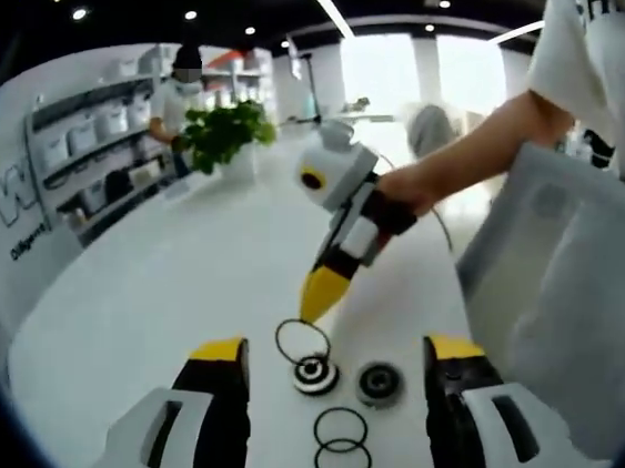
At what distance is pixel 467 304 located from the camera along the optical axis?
0.237 metres

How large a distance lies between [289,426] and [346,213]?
0.216 meters

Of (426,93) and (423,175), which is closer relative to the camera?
(423,175)

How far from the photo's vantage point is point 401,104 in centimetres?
411.7

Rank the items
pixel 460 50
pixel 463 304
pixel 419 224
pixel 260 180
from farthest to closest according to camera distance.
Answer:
pixel 460 50, pixel 260 180, pixel 419 224, pixel 463 304

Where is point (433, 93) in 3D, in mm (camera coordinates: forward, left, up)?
(3761, -2424, 2897)

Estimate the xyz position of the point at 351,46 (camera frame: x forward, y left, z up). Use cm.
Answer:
(380.7, -73.3, 399.6)

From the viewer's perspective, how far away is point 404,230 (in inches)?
9.99

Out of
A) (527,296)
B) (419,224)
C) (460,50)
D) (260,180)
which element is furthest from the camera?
(460,50)

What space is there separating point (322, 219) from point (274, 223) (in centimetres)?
9.9

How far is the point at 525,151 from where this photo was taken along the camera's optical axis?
0.172m

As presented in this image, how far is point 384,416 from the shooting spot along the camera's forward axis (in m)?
0.146

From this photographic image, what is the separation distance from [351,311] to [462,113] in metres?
5.272

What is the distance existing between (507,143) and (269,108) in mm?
4696

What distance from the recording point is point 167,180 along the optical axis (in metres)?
2.372

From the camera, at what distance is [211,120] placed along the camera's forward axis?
0.671m

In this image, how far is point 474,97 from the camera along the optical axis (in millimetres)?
3402

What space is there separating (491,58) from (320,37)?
3.745 metres

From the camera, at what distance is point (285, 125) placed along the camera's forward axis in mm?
1998

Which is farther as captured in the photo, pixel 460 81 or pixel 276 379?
pixel 460 81

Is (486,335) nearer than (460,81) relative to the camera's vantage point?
Yes

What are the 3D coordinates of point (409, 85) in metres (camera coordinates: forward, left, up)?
(3.871, -1.925, 3.057)

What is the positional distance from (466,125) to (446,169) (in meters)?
5.105
